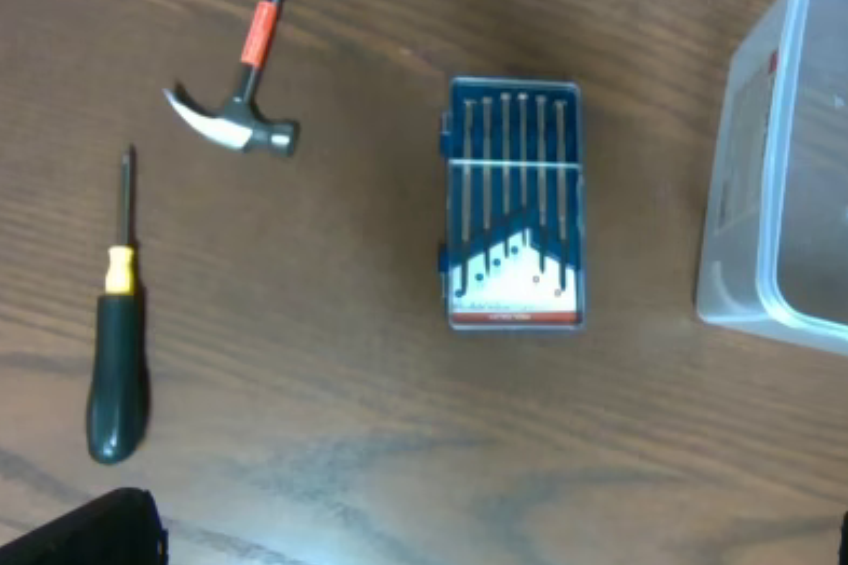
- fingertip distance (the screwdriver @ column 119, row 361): 28.4 centimeters
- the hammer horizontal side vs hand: left
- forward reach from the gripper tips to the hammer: 27.7 centimeters
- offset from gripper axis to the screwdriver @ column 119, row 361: 17.6 centimeters to the left, 9.8 centimeters down
